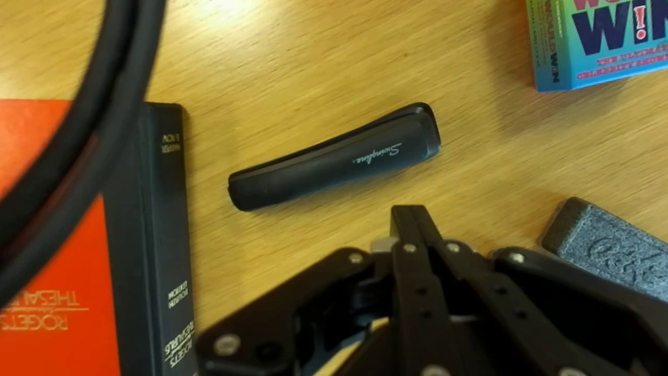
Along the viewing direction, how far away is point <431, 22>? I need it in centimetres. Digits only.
29.8
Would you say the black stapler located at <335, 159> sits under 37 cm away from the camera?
yep
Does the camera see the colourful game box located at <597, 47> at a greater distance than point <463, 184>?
nope
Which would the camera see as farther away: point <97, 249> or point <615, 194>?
point <615, 194>
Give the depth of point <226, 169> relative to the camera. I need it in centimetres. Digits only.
31.7
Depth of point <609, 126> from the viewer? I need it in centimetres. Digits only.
31.7
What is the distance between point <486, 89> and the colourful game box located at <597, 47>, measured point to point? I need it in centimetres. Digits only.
7.7
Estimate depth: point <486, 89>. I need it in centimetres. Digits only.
30.9
